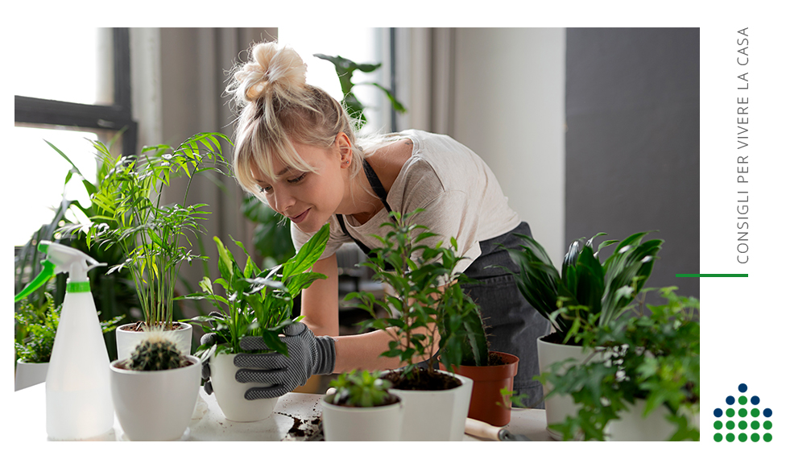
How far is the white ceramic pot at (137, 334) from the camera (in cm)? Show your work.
Opposite edges: (116, 341), (192, 335)
Actual size ≈ 12.0 cm
Apparent size = √((192 − 116)² + (341 − 335)²) = 76 px
Focal length ≈ 510 px
Distance from the camera = focal length × actual size ÷ apparent size = 510 × 12.0 ÷ 76 = 80.5 cm
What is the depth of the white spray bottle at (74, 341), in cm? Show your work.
Opposite edges: (57, 243), (70, 440)
Actual size ≈ 24.7 cm
Apparent size = √((70 − 57)² + (440 − 243)²) = 197 px
Distance from the camera = focal length × actual size ÷ apparent size = 510 × 24.7 ÷ 197 = 63.9 cm
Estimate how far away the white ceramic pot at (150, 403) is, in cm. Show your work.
Opposite edges: (111, 392), (198, 392)
Actual size ≈ 10.4 cm
Apparent size = 198 − 111 = 87 px
Distance from the camera = focal length × actual size ÷ apparent size = 510 × 10.4 ÷ 87 = 61.0 cm
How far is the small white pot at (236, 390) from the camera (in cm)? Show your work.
Opposite edges: (208, 362), (270, 415)
Actual size ≈ 11.2 cm
Apparent size = √((270 − 208)² + (415 − 362)²) = 82 px
Distance from the camera = focal length × actual size ÷ apparent size = 510 × 11.2 ÷ 82 = 69.7 cm
